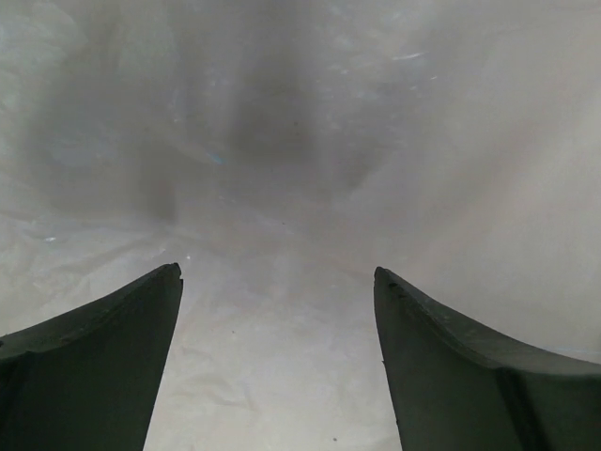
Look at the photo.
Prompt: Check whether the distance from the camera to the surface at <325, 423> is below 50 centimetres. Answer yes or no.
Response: Yes.

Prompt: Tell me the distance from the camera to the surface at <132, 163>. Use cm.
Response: 15.2

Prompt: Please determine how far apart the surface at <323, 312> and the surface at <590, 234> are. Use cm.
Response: 14.4

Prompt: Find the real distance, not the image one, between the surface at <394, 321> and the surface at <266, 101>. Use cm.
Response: 9.0

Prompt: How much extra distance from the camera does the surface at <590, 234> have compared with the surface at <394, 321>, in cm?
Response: 9.1

